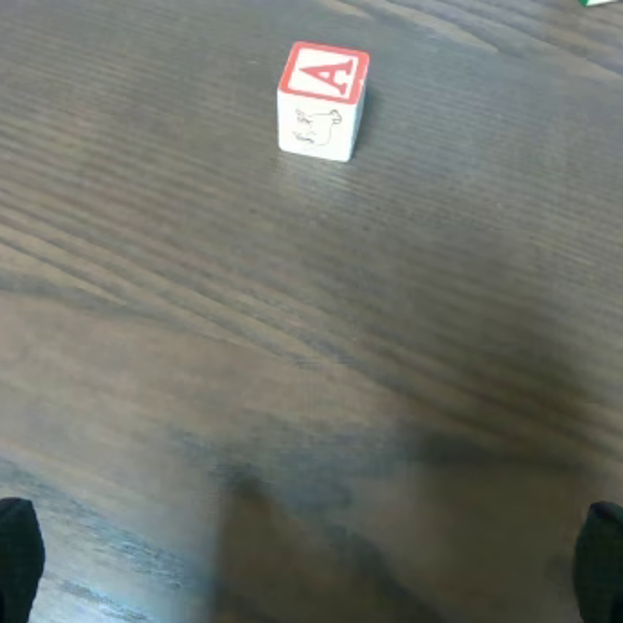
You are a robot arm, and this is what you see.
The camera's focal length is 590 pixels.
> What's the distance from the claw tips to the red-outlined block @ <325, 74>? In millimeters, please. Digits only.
179
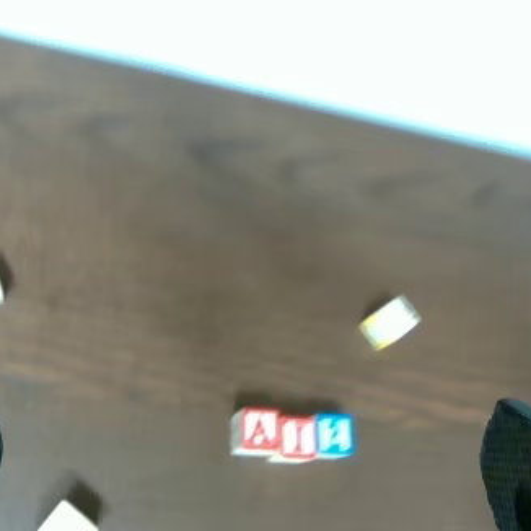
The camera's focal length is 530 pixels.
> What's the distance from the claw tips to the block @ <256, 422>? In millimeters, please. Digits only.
311
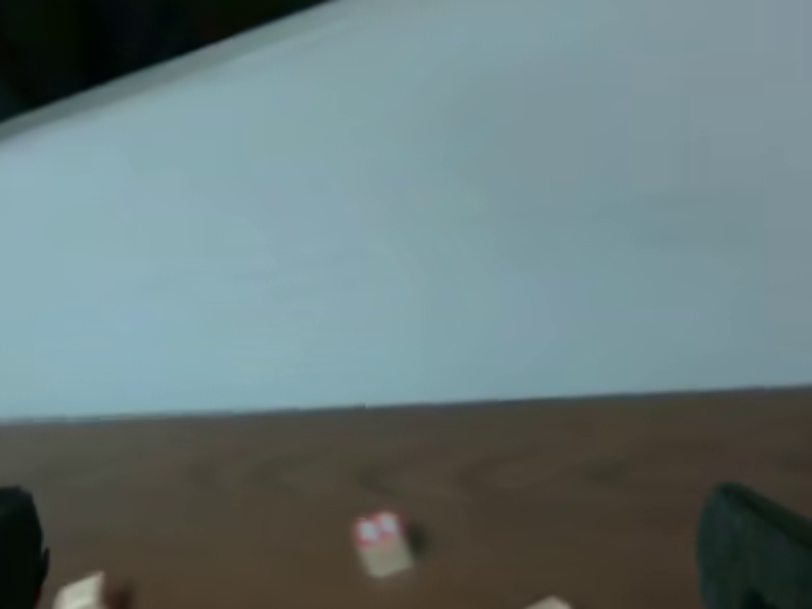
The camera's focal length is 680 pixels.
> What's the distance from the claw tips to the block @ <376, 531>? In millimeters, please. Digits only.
410
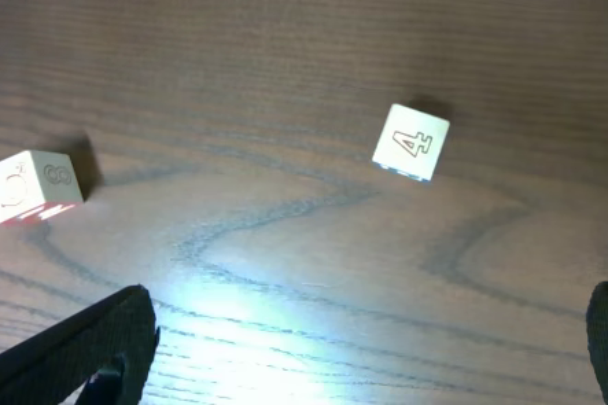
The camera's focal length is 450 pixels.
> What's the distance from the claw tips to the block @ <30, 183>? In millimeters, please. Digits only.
221
